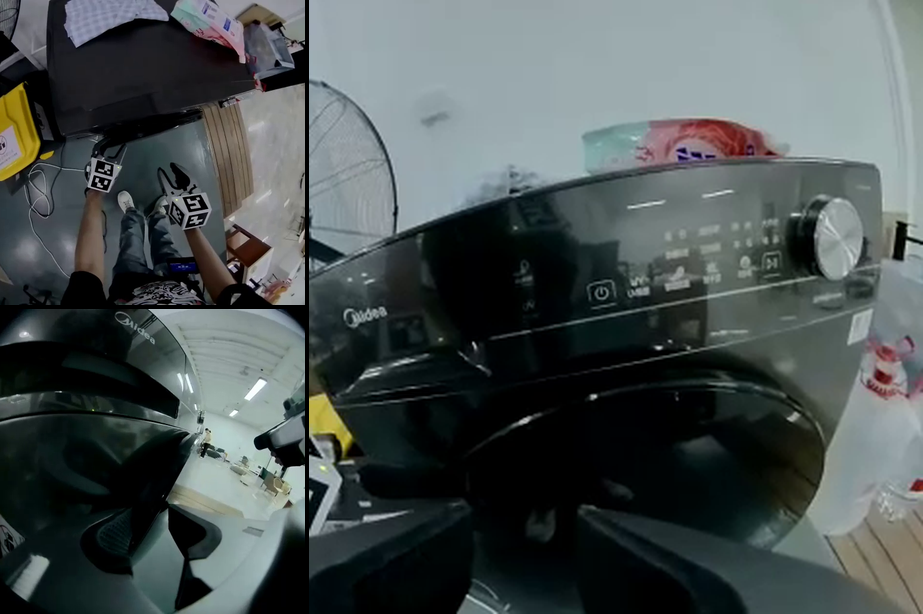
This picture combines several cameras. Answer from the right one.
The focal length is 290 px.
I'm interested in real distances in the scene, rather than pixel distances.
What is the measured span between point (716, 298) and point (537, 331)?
5.21 inches

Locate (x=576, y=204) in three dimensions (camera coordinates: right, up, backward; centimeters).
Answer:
(-2.3, 6.4, -18.5)

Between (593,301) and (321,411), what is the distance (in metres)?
0.707

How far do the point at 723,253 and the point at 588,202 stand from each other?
0.100m

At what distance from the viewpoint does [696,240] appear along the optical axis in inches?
8.21

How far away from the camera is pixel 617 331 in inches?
8.48

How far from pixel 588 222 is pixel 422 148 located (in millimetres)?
884

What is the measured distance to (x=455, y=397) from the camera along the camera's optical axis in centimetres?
20.9

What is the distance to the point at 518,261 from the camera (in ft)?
0.612

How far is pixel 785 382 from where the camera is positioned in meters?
0.275

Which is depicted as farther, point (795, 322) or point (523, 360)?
point (795, 322)

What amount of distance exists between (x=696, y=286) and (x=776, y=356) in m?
0.111

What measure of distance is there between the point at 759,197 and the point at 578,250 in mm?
135

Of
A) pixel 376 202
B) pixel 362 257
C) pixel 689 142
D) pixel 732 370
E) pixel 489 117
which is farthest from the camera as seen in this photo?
pixel 489 117

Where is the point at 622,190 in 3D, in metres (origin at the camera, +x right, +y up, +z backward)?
(0.006, 0.073, -0.189)

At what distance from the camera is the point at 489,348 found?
201 millimetres

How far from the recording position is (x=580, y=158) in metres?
0.872

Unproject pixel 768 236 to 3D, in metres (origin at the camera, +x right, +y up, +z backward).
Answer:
(0.113, 0.054, -0.222)

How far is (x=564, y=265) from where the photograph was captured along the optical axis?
0.193 meters

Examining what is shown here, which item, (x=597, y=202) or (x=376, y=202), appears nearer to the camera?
(x=597, y=202)

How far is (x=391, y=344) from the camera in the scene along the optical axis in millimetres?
186

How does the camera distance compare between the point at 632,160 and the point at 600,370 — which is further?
the point at 632,160

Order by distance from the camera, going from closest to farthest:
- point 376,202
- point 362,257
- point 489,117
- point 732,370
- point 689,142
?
point 362,257
point 732,370
point 689,142
point 376,202
point 489,117
